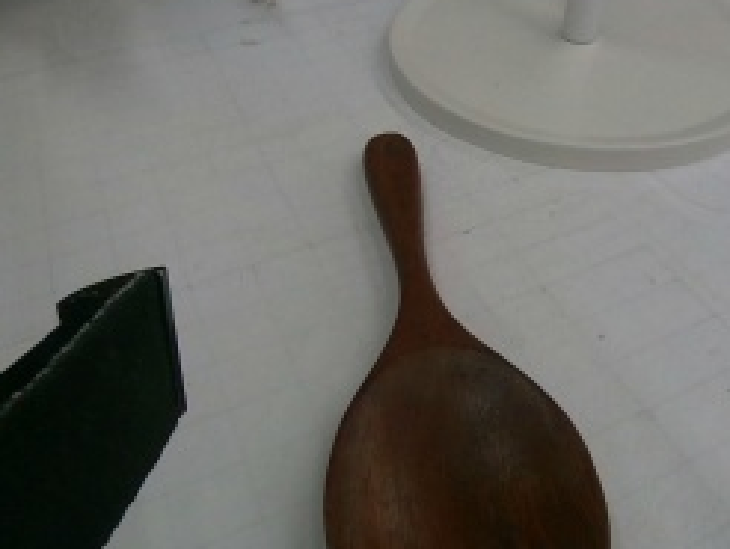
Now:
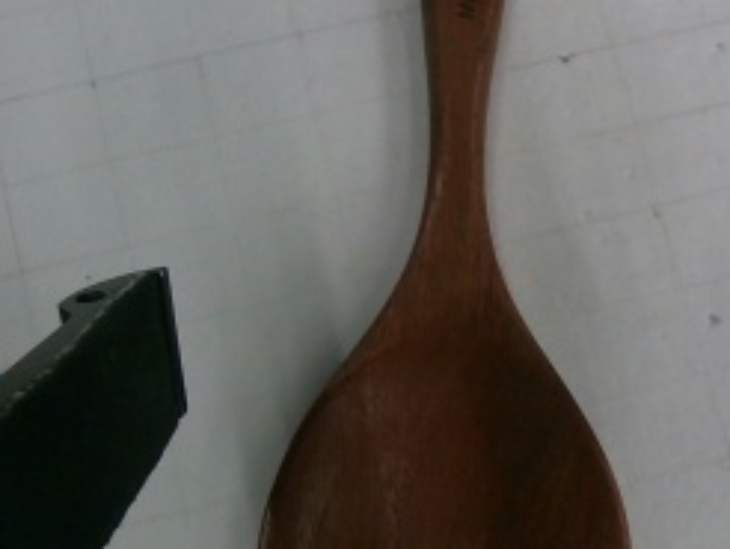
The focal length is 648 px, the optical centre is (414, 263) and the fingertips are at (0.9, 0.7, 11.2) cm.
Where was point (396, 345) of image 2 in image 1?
[397, 360]
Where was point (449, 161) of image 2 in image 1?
[408, 269]
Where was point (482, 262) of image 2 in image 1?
[440, 311]
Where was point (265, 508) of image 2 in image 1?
[323, 494]
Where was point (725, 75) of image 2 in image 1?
[559, 222]
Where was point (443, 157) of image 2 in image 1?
[405, 266]
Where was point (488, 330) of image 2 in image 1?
[454, 342]
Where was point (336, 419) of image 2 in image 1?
[367, 408]
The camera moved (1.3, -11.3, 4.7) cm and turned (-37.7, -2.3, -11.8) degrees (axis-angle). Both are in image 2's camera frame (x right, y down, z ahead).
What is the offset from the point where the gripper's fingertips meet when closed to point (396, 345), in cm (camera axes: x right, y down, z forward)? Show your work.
Match in image 1: (397, 360)
Lens distortion: small
Corrected for the turn = (397, 360) rotated by (37.7, 2.3, 11.8) degrees = (451, -99)
Disparity in y = -99 - 345 = -444 px
Pixels from centre = -99 - 263 = -362 px
Depth = (focal length * move down - pixels from centre * move ahead) / disparity = (648 * (-11.3) - (-362) * 4.7) / (-444) = (-7322.4 - (-1701.4)) / (-444) = -5621 / (-444) = 12.7 cm
Right of the camera = (x - centre x) * depth / focal length = (396 - 414) * 12.7 / 648 = -0.4 cm
Down from the camera = (y - centre y) * depth / focal length = (345 - 263) * 12.7 / 648 = 1.6 cm
Offset = (right, down, depth) - fingertips = (-0.4, 1.6, 12.7) - (0.9, 0.7, 11.2) = (-1.3, 0.9, 1.5) cm
Between the fingers? maybe
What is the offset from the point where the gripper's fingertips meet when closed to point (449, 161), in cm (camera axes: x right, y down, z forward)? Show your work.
Match in image 1: (408, 269)
Lens distortion: small
Corrected for the turn = (408, 269) rotated by (37.7, 2.3, 11.8) degrees = (488, -223)
Disparity in y = -223 - 161 = -384 px
Pixels from centre = -223 - 263 = -486 px
Depth = (focal length * move down - pixels from centre * move ahead) / disparity = (648 * (-11.3) - (-486) * 4.7) / (-384) = (-7322.4 - (-2284.2)) / (-384) = -5038.2 / (-384) = 13.1 cm
Right of the camera = (x - centre x) * depth / focal length = (449 - 414) * 13.1 / 648 = 0.7 cm
Down from the camera = (y - centre y) * depth / focal length = (161 - 263) * 13.1 / 648 = -2.1 cm
Offset = (right, down, depth) - fingertips = (0.7, -2.1, 13.1) - (0.9, 0.7, 11.2) = (-0.2, -2.8, 1.9) cm
Between the fingers? no
